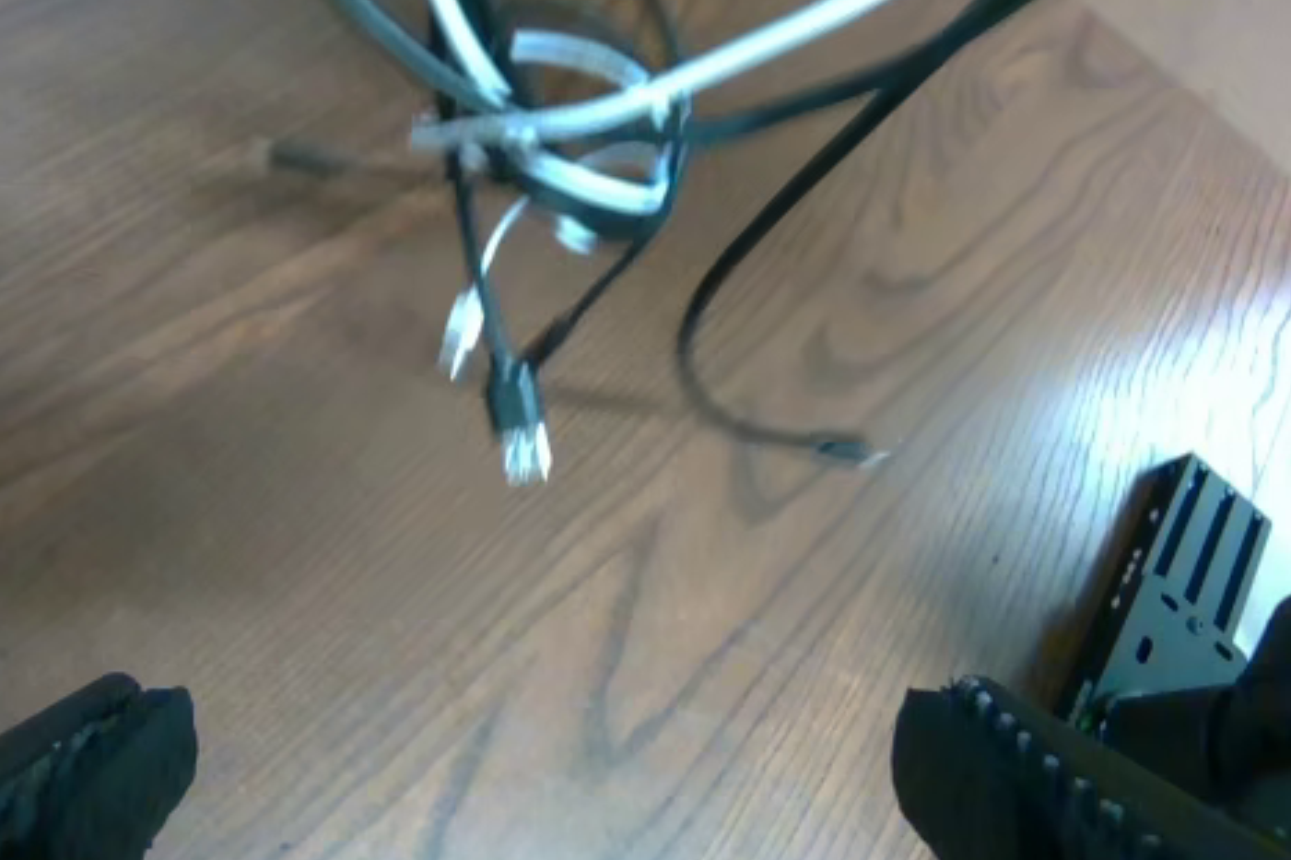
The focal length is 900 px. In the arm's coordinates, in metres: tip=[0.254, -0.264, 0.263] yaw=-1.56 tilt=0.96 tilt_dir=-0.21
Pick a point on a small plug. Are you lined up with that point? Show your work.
Small plug: at (510, 396)
Where the gripper would land if lowered straight down: (326, 826)
Offset right in the picture ≈ 0.061 m
Offset up in the picture ≈ 0.182 m
Picture right, in the arm's axes = (cos(yaw), sin(yaw)) = (cos(-1.56), sin(-1.56)) = (0.011, -1.000)
Picture up, in the arm's axes = (-sin(yaw), cos(yaw)) = (1.000, 0.011)
Move = offset right × picture right + offset up × picture up = 0.061 × (0.011, -1.000) + 0.182 × (1.000, 0.011) = (0.183, -0.059) m
Goal = tip + move = (0.254, -0.264) + (0.183, -0.059) = (0.437, -0.323) m
Length of the move = √(0.183² + (-0.059)²) = 0.192 m
Lined up (within 0.02 m)? 0.192 ≥ 0.02, so no
